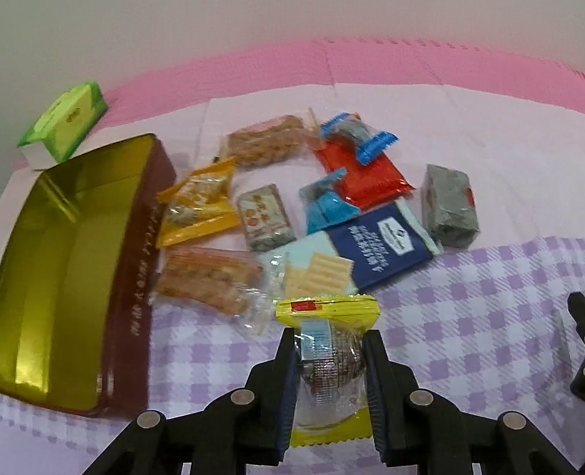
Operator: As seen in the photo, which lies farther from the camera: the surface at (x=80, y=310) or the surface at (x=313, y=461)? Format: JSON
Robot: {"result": "surface at (x=80, y=310)"}
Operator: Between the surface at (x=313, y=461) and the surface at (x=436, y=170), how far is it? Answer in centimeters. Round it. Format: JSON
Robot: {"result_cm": 23}
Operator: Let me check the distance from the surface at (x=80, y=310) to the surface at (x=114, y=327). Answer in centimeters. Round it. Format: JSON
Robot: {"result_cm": 10}
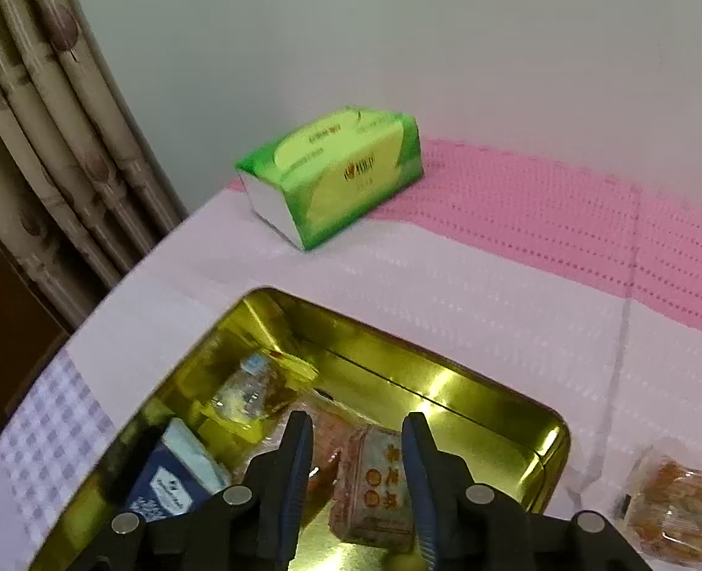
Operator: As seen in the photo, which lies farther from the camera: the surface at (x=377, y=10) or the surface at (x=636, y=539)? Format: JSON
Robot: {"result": "surface at (x=377, y=10)"}
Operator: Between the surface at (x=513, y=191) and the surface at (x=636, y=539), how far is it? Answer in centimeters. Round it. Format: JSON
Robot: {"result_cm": 27}
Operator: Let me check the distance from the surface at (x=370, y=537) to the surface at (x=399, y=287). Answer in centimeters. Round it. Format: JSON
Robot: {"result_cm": 16}
